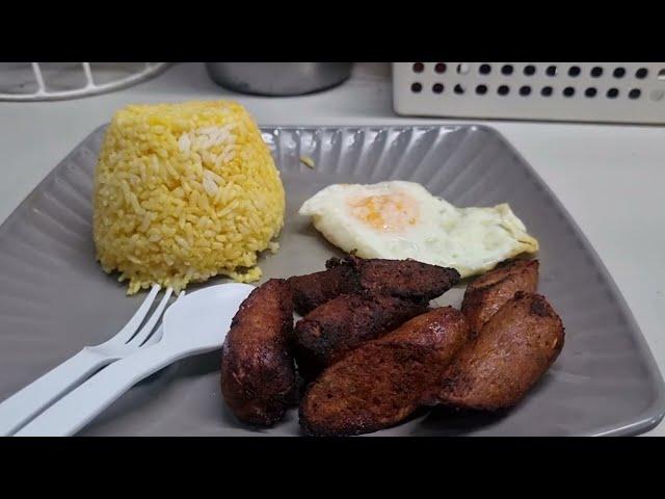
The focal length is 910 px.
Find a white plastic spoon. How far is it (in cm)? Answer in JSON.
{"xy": [175, 345], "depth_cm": 37.1}
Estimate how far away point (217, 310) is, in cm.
39.4
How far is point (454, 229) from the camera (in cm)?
44.8
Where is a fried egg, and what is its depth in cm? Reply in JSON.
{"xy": [417, 227], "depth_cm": 44.7}
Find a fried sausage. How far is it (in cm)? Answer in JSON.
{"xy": [370, 280], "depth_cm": 38.1}
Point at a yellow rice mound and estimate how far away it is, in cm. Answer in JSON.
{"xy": [185, 194], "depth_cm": 42.9}
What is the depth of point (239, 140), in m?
0.442
